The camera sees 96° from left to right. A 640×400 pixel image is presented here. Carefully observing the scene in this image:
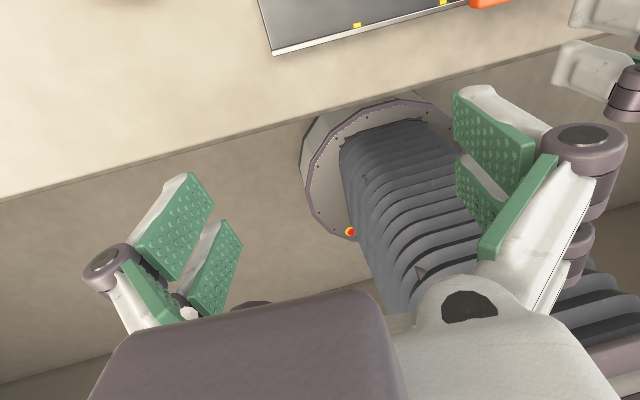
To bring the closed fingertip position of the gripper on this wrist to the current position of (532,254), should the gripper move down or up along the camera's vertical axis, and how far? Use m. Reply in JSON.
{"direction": "down", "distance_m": 0.019}

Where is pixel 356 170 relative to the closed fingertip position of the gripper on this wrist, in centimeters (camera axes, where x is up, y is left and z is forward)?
(7.4, -9.8, 67.8)

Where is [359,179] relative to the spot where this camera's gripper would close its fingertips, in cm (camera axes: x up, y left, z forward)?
(4.7, -10.3, 65.1)

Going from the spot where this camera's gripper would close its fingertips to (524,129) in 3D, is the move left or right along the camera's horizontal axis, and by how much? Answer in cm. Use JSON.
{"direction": "right", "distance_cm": 5.3}

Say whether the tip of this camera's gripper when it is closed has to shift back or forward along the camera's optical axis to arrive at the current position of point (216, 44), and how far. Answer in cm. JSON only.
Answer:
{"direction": "forward", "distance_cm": 11.8}

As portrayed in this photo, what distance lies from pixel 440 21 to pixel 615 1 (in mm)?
170

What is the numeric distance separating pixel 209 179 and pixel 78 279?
0.857 metres

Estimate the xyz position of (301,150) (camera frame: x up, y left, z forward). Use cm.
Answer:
(18.8, 7.0, 110.2)

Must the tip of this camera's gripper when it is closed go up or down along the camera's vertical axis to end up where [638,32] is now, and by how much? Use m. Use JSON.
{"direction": "up", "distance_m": 0.063}

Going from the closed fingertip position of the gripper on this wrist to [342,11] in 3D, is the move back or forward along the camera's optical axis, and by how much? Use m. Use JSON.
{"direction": "forward", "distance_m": 0.117}

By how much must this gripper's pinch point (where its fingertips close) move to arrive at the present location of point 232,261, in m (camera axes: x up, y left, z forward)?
(-0.039, 0.048, 0.010)

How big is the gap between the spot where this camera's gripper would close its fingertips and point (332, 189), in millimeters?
886

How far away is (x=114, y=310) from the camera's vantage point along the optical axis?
1556 mm

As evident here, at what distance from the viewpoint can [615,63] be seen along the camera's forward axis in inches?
5.40

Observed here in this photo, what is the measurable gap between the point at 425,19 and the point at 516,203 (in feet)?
0.908

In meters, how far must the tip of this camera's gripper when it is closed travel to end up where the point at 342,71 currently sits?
0.192

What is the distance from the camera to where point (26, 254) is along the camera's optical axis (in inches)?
49.30

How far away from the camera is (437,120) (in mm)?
933

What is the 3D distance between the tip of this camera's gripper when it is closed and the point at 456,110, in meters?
0.060

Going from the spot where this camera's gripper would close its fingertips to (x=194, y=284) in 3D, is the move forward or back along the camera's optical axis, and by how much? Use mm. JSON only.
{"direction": "back", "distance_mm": 18}
